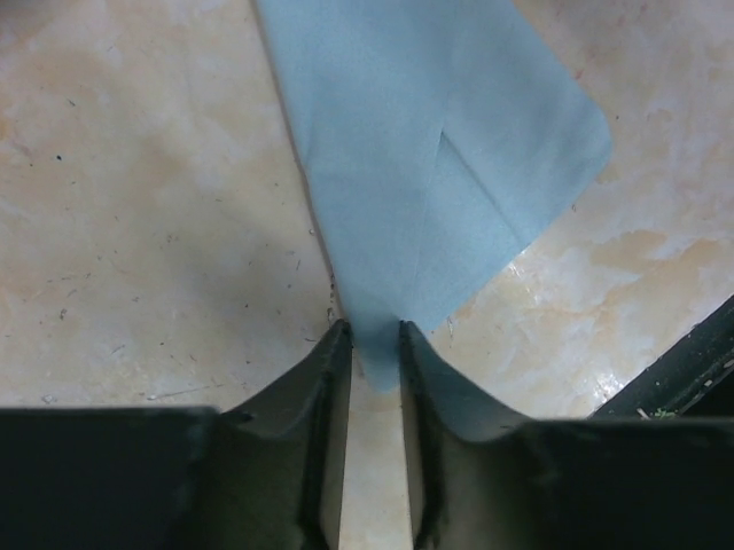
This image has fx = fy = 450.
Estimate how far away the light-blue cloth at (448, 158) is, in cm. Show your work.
True size ~ 10.5 cm
Edge pixels: (312, 198), (601, 114)
Size in the image = sqrt((601 - 312)**2 + (198 - 114)**2) = 301 px
Depth = focal length * true size / size in the image = 450 * 10.5 / 301 = 15.7 cm
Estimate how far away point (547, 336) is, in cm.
16.4
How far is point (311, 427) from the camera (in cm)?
6.8
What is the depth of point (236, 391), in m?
0.15
